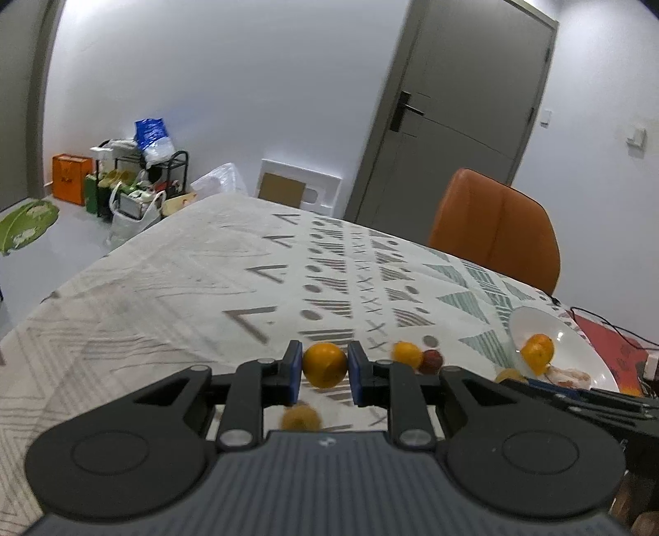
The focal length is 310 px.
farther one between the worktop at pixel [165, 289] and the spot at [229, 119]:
spot at [229, 119]
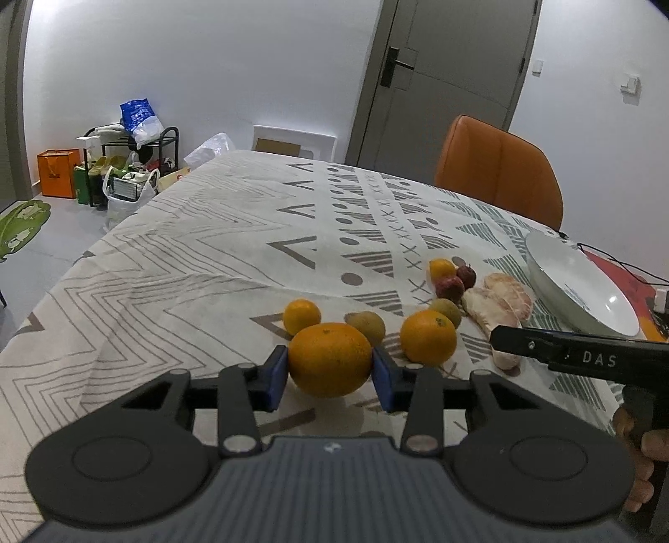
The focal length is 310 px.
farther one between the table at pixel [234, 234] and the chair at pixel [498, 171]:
chair
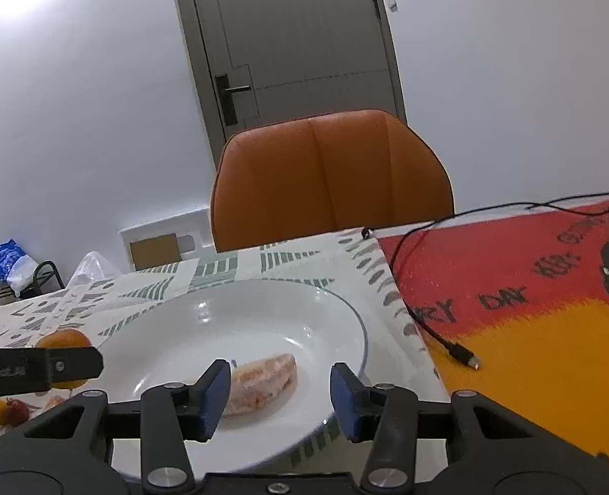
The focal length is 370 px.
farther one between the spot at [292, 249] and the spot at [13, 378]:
spot at [292, 249]
